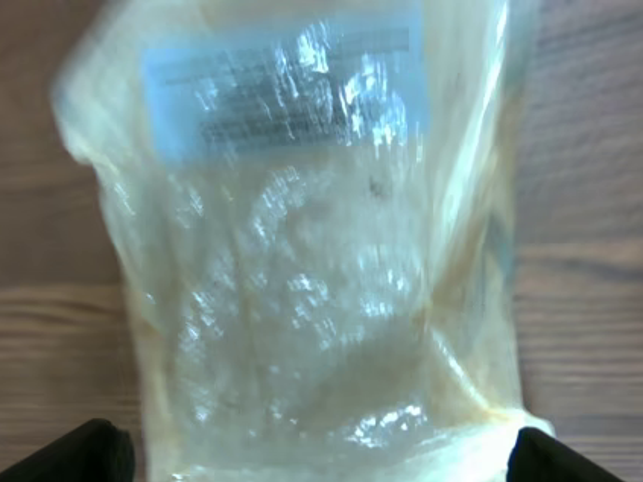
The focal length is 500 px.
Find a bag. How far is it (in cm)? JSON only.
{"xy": [289, 128], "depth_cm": 13.5}
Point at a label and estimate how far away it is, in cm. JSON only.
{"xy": [256, 90], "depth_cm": 13.2}
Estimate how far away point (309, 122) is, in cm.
13.4
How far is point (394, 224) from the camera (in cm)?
14.4
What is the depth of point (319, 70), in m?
0.130
